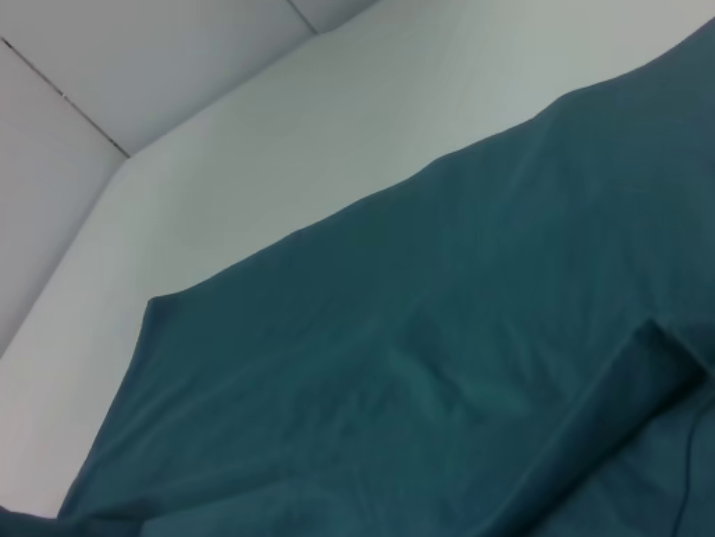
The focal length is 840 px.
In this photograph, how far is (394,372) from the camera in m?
0.474

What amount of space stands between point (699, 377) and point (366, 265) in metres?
0.272

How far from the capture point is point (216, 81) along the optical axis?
1095mm

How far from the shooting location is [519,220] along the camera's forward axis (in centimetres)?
49.0

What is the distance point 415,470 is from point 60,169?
0.901 m

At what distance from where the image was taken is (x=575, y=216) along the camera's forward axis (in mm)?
459

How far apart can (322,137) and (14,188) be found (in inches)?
20.35

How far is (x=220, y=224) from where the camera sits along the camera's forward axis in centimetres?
81.6

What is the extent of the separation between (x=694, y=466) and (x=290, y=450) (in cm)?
24.4

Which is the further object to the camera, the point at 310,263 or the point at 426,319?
the point at 310,263

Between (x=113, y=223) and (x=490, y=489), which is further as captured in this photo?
(x=113, y=223)

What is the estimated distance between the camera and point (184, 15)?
1.023 meters

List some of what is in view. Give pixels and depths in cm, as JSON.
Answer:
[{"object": "light wall", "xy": [67, 45], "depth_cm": 110.4}]

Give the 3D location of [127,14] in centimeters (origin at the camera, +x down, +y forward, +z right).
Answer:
(-31.1, 104.1, -28.2)

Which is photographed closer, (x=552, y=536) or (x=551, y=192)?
(x=552, y=536)

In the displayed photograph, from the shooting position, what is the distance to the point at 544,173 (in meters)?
0.505

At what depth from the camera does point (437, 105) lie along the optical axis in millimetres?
670

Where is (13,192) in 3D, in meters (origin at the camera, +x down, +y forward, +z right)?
(-0.098, 1.102, -0.447)
